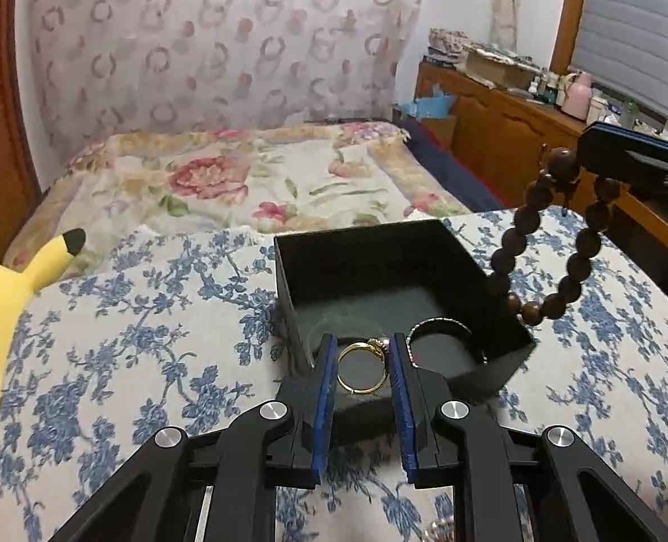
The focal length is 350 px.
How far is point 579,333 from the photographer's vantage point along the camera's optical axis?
248 millimetres

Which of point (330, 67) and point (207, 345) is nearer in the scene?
point (207, 345)

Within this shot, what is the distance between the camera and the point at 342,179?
1.017 metres

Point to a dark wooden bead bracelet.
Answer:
[557,247]

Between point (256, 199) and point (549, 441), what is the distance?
900 millimetres

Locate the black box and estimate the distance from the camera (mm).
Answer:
(500, 334), 202 mm

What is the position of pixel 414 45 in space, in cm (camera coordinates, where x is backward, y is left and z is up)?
(-183.7, -48.7, 143.9)

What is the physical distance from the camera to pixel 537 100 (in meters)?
1.388

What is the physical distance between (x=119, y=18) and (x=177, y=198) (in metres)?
1.340

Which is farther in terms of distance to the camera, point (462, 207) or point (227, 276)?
point (462, 207)

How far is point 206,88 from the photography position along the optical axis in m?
1.645

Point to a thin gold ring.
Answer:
(360,368)

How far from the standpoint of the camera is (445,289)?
0.259 metres

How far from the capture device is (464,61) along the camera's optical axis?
5.288ft

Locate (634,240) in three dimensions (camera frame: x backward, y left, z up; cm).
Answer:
(-102.0, -121.8, 11.2)

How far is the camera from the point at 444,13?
5.587 ft

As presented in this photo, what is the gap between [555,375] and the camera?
21.8cm

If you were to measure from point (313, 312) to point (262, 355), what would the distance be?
0.052 metres

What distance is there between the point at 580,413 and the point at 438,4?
7.756ft

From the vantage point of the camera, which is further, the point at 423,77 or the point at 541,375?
the point at 423,77
